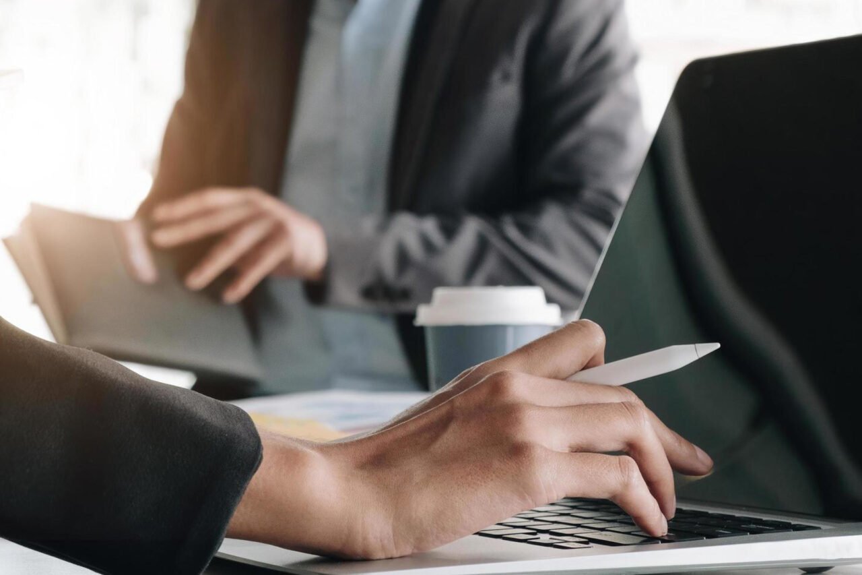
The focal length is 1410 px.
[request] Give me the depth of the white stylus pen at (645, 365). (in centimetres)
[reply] It's 72.3 centimetres away.
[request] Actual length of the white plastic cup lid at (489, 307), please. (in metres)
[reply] Approximately 0.099 metres.
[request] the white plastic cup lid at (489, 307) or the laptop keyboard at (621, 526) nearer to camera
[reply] The laptop keyboard, by the look of it.
